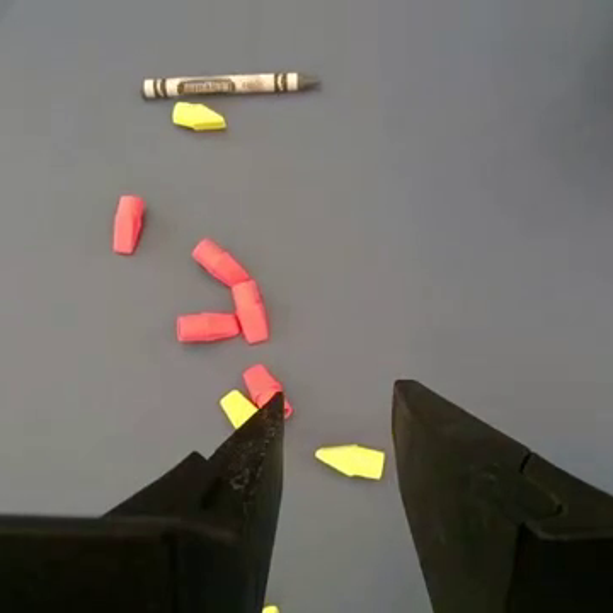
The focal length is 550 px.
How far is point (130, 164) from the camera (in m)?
0.267
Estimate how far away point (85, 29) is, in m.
0.302
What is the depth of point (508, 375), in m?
0.222
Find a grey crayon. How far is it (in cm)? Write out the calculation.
Location: (230, 85)
Endpoints: (141, 89), (317, 81)
Span in the image = sqrt((317 - 141)^2 + (89 - 81)^2) = 176 px
Actual span ≈ 8.9 cm
Distance = focal length * actual span / span in the image = 550 * 8.9 / 176 = 27.8 cm
